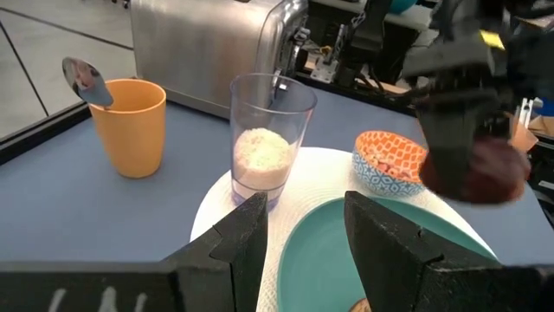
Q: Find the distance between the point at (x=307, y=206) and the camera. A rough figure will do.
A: 37 centimeters
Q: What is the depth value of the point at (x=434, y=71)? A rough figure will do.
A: 20 centimeters
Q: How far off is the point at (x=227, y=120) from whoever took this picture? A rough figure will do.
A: 50 centimeters
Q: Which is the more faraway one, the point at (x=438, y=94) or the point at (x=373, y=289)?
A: The point at (x=438, y=94)
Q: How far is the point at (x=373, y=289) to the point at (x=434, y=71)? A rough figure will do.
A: 18 centimeters
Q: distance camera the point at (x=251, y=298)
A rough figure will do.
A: 8 centimeters
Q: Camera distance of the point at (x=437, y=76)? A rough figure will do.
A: 22 centimeters
